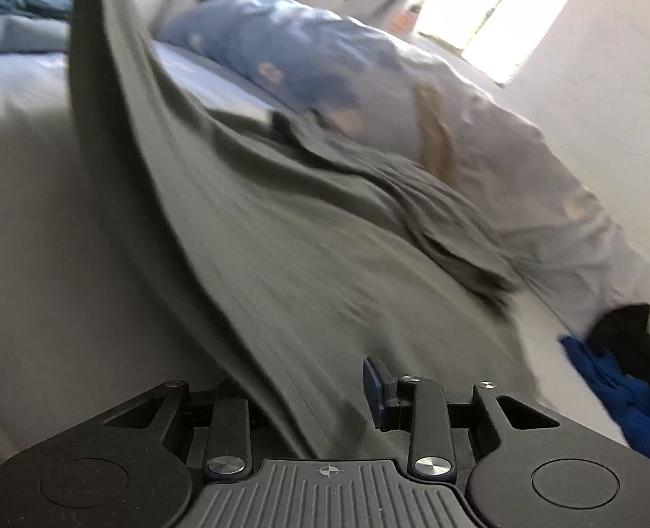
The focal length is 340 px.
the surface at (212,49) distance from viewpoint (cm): 77.6
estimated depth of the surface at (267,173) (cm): 27.9
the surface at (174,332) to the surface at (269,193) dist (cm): 15.2
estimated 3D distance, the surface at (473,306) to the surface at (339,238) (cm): 15.7
